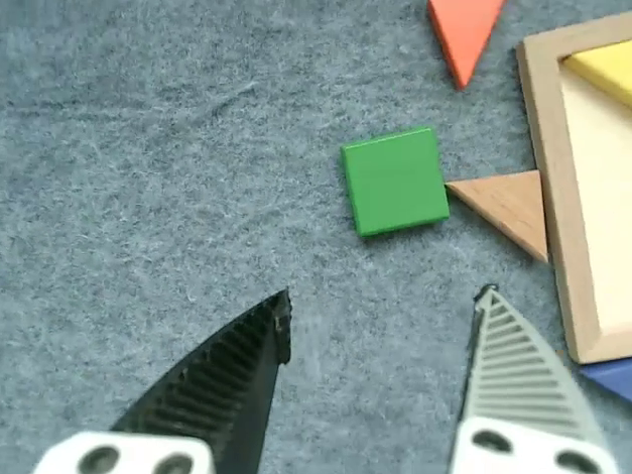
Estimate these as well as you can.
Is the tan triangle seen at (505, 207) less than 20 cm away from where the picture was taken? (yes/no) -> yes
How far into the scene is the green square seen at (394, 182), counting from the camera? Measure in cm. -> 17.2 cm
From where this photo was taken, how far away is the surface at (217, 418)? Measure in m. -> 0.084 m
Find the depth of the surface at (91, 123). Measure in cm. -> 19.0 cm
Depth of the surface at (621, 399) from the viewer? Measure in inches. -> 7.2 in
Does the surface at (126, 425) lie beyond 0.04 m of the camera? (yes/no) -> yes
